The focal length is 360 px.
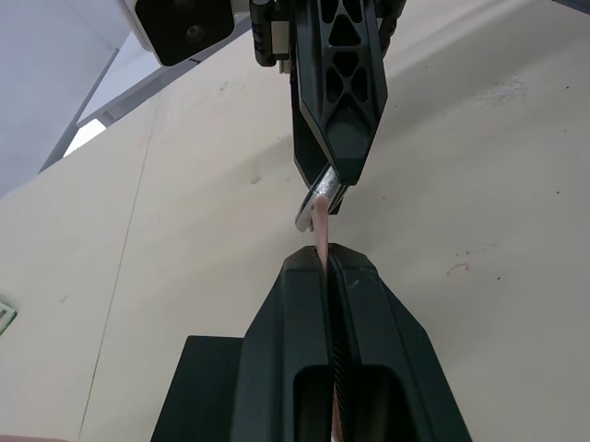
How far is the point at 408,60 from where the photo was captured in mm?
315

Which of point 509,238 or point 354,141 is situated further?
point 509,238

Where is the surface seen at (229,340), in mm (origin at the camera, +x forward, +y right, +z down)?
(73, -13, 24)

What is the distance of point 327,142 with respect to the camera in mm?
107

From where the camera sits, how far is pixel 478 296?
171 millimetres

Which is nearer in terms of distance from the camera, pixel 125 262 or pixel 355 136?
pixel 355 136

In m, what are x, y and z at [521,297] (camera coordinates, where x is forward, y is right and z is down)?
(0.161, 0.101, 0.035)

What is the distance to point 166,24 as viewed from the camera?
0.468 feet

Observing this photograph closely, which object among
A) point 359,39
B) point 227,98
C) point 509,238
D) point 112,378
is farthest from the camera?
point 227,98

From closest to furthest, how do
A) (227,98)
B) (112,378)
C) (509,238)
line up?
(509,238) < (112,378) < (227,98)

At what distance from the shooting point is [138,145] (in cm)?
53.1

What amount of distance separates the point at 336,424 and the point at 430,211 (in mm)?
163

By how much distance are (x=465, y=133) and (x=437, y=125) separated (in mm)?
23

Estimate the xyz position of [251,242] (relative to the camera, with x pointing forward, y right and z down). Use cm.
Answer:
(26.1, -3.2, 1.6)

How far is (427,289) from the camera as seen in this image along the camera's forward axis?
0.186 metres

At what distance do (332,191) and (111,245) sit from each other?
33.7 centimetres

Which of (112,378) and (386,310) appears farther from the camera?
(112,378)

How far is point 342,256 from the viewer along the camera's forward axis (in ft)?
0.277

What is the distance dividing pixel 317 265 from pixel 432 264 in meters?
0.132

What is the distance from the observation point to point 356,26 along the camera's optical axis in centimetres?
10.8

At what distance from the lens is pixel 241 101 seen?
0.424 m

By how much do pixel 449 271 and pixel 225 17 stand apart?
15.9 centimetres

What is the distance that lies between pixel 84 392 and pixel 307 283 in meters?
0.273
